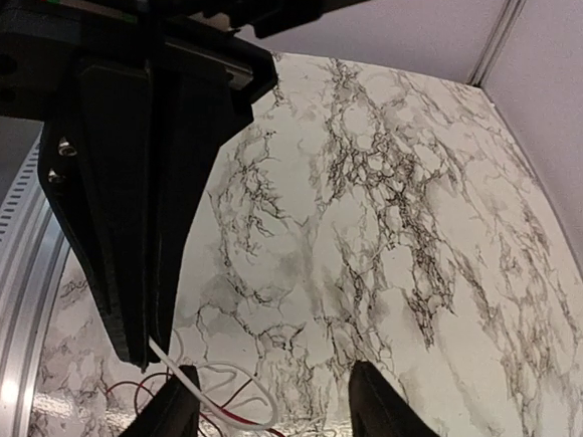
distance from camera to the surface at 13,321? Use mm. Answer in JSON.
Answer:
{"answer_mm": 264}
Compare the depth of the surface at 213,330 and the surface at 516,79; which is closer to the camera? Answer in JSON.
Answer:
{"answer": "surface at 213,330"}
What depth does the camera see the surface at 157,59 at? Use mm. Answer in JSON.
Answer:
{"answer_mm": 82}
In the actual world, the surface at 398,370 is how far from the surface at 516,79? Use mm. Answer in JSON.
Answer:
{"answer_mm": 654}
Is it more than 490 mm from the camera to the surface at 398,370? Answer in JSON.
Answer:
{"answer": false}
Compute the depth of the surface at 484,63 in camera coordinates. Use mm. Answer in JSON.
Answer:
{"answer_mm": 689}
